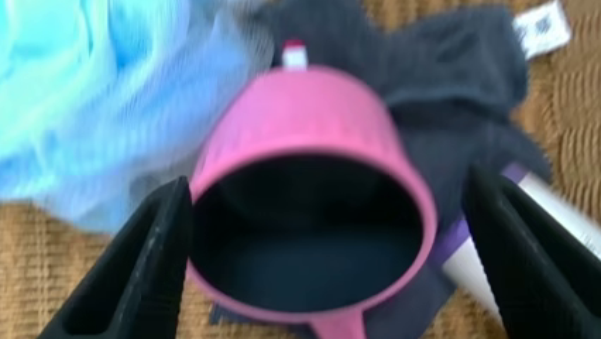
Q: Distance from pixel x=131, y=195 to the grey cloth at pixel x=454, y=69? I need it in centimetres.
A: 16.4 centimetres
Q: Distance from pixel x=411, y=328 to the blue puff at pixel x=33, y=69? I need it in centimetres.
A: 19.7 centimetres
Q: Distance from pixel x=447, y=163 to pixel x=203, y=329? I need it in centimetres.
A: 14.6 centimetres
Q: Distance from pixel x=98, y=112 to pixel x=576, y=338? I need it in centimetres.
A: 12.6 centimetres
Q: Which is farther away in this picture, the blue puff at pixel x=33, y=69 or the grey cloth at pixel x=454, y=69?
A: the grey cloth
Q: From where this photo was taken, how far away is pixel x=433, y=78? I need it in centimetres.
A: 20.8 centimetres
